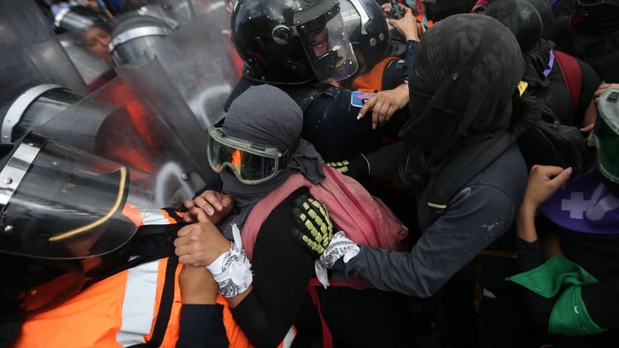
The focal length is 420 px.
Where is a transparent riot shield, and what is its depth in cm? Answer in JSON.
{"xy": [192, 69], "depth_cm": 131.9}
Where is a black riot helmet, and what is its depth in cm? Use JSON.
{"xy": [291, 33], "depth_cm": 94.4}
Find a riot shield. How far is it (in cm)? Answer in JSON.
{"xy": [132, 140], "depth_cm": 105.6}
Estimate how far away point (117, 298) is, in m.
0.653
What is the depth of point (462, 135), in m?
0.683
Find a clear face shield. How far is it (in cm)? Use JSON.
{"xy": [328, 46], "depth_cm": 100.7}
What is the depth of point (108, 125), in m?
1.002
